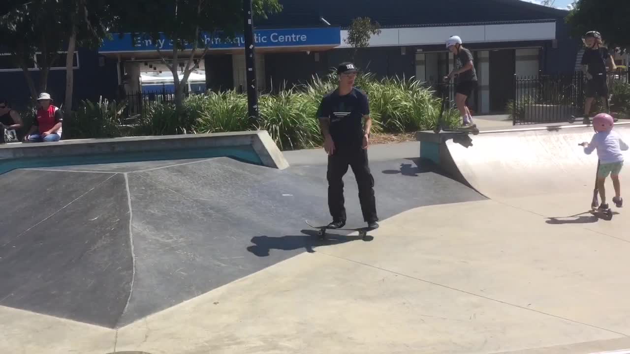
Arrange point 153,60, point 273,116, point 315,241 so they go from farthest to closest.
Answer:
point 153,60 → point 273,116 → point 315,241

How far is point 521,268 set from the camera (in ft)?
19.5

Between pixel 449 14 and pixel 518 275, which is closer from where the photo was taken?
pixel 518 275

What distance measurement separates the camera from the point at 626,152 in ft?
33.7

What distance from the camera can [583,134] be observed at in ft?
35.2

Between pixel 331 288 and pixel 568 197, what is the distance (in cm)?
471

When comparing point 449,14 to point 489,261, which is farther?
point 449,14

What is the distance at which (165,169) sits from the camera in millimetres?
8211

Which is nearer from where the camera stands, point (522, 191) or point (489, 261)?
point (489, 261)

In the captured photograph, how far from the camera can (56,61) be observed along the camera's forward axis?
22.3 m

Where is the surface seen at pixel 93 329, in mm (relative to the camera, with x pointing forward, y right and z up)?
(4828, -1665, -1147)

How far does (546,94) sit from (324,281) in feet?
41.6

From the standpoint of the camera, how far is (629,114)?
16188 mm

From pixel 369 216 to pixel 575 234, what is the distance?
2233mm

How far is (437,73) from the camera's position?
26.3 metres

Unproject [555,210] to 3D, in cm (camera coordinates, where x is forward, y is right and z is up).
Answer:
(811, 304, -43)

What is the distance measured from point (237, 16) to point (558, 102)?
8339 mm

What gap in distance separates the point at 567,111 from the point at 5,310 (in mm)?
14194

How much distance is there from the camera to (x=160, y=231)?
6.65 m

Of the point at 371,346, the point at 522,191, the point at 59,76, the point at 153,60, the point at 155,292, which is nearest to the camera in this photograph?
the point at 371,346

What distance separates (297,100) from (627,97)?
882 cm

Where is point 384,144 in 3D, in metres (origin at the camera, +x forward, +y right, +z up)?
(12.90, 1.40, 0.65)

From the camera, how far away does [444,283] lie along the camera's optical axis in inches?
221
